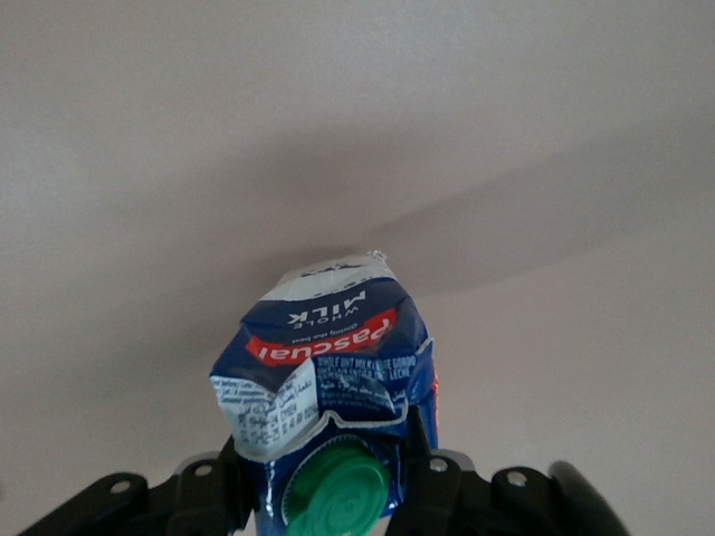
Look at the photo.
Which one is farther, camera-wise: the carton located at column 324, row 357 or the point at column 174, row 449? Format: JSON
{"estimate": "point at column 174, row 449"}
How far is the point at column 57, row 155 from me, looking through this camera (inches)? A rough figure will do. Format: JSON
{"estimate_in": 14}
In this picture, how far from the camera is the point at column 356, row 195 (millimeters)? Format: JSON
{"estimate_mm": 362}
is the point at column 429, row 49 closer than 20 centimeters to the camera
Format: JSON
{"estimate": false}
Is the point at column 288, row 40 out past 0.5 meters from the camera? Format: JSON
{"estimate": false}
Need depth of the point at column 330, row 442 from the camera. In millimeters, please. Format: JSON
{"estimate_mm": 125}
